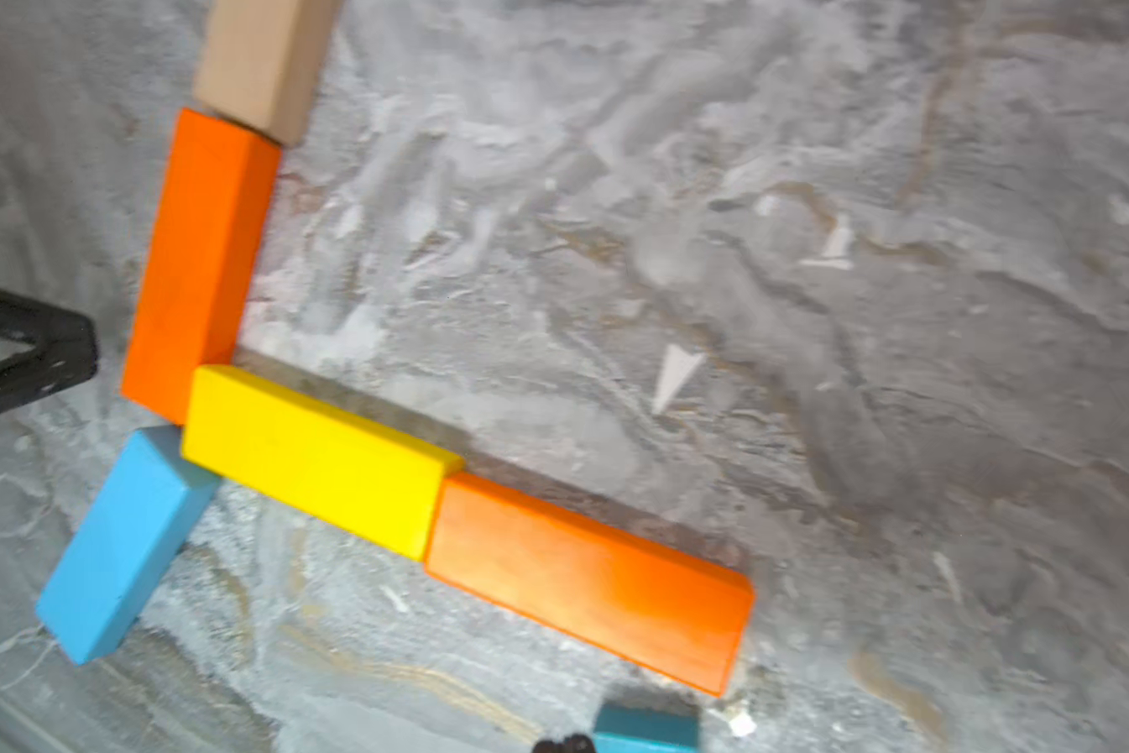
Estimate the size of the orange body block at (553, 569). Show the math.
Actual span: about 8.8 cm
Edges: (434, 526), (740, 639)
Span in pixels = sqrt((740 - 434)^2 + (639 - 526)^2) = 326 px
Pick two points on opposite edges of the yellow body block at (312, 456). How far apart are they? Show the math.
Actual span: about 3.2 cm
Edges: (292, 505), (333, 407)
Span in pixels = sqrt((333 - 292)^2 + (505 - 407)^2) = 106 px
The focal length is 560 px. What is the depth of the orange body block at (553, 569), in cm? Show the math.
Depth = focal length * actual span / span in pixels = 560 * 8.8 / 326 = 15.1 cm
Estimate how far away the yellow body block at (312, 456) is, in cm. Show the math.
Depth = focal length * actual span / span in pixels = 560 * 3.2 / 106 = 16.9 cm
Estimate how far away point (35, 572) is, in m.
0.228
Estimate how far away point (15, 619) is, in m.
0.234
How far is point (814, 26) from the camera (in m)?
0.139
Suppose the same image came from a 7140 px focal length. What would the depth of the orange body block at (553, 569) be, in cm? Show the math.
Depth = focal length * actual span / span in pixels = 7140 * 8.8 / 326 = 192.7 cm
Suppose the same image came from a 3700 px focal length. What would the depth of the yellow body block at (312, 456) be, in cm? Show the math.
Depth = focal length * actual span / span in pixels = 3700 * 3.2 / 106 = 111.7 cm
